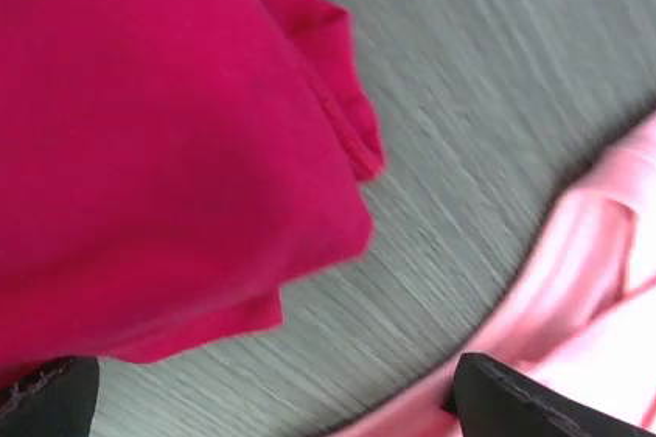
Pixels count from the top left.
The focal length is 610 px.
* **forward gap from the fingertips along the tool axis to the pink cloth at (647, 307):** 6.3 centimeters.
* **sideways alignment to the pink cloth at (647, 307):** Right 14.1 centimeters.
